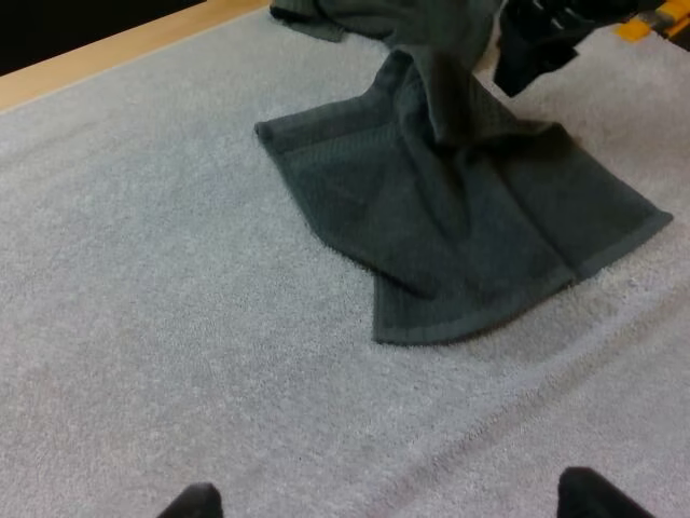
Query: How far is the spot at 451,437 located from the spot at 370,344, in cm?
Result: approx. 7.9 cm
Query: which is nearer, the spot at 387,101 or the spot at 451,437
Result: the spot at 451,437
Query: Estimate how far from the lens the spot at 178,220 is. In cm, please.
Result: approx. 50.0 cm
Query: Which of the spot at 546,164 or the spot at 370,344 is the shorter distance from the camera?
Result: the spot at 370,344
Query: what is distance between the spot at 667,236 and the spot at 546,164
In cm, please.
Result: approx. 10.6 cm
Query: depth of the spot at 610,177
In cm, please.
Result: approx. 52.1 cm
